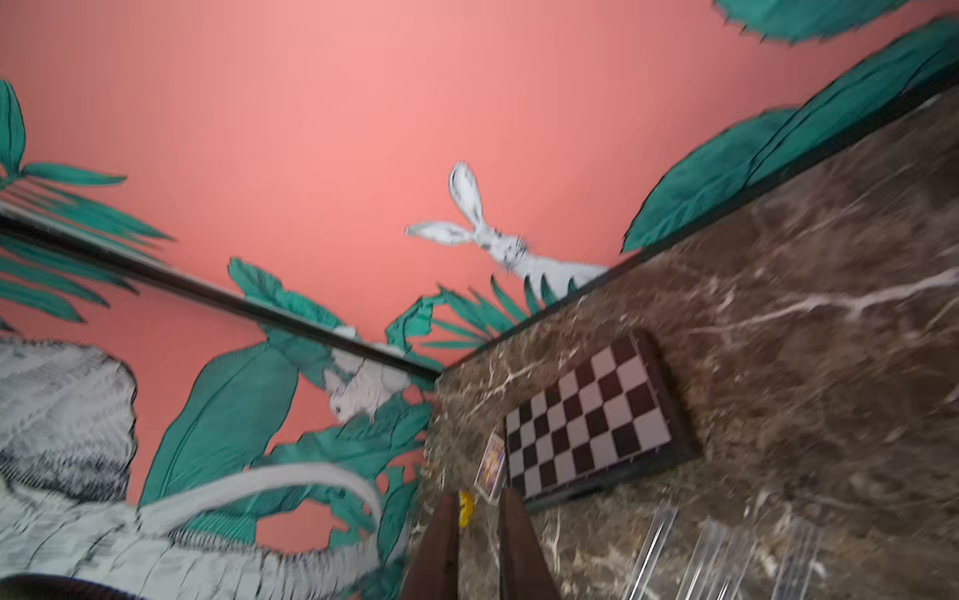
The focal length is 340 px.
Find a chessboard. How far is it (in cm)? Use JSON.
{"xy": [601, 430], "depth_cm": 40.9}
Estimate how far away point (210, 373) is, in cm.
72.7
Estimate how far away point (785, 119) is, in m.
0.35
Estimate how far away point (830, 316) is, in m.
0.29
